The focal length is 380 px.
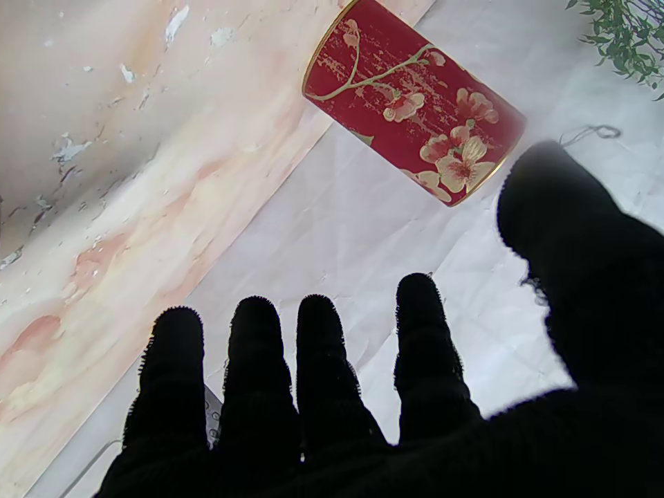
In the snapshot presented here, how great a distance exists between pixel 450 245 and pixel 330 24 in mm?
324

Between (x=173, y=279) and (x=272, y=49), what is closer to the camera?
(x=272, y=49)

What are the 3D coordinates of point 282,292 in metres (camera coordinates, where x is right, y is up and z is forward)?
(-0.062, -0.055, 0.476)

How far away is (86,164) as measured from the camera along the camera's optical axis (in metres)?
0.158

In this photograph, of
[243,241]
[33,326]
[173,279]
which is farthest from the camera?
[243,241]

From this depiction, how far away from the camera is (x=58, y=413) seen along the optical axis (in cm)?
34.2

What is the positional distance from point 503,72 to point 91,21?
0.640m

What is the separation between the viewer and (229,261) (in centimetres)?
47.3

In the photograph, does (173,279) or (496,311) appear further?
(496,311)

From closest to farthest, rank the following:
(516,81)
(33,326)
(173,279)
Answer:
(33,326) → (173,279) → (516,81)

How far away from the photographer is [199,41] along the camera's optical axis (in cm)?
17.1

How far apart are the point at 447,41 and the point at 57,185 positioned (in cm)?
60.6

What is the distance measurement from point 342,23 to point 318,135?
0.664 ft

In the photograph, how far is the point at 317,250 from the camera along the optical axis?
498mm

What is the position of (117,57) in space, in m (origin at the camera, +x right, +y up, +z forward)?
(-0.079, 0.071, 0.136)

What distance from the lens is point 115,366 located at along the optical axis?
15.67 inches

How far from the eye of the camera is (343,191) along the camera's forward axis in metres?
0.516

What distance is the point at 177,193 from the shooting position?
258 mm

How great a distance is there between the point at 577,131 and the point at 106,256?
68.6 cm

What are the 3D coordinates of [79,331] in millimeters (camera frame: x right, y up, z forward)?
(-181, -59, 265)

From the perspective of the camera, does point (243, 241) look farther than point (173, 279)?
Yes

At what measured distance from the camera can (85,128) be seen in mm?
144

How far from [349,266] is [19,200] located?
0.391 metres
